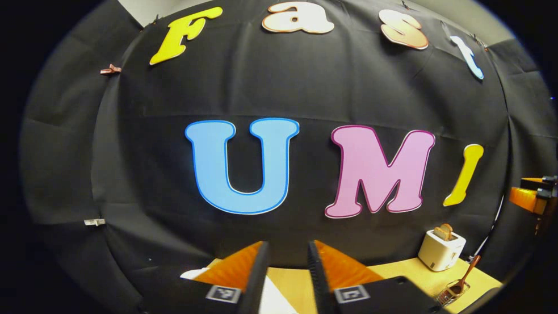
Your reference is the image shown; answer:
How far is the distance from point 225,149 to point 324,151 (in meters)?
0.272

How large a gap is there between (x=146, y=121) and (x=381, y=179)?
80.7 centimetres

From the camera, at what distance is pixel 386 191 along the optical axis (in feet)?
1.550

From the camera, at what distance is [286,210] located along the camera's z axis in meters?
0.519

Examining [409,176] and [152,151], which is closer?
[409,176]

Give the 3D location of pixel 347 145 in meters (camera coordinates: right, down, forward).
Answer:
(0.182, -0.035, 0.456)

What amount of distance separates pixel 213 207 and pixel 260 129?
1.044 feet

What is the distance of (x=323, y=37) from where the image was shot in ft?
1.398

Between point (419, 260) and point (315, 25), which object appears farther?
point (419, 260)

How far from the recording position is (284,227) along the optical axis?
53.5 cm

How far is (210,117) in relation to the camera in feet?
1.600

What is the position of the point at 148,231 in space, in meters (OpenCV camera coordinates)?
(-0.565, 0.354, 0.567)

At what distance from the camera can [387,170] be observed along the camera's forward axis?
45.7 centimetres

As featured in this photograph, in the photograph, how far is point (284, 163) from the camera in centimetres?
48.6

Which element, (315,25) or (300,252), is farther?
(300,252)

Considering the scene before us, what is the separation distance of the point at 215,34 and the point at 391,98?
61.5 centimetres

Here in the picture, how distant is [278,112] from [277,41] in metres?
0.262

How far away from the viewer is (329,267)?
0.086 meters

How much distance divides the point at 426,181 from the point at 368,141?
0.279 meters

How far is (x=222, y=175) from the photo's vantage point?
0.510 meters

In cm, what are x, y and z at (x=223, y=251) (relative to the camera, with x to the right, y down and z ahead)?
(-22.6, 42.4, 60.8)
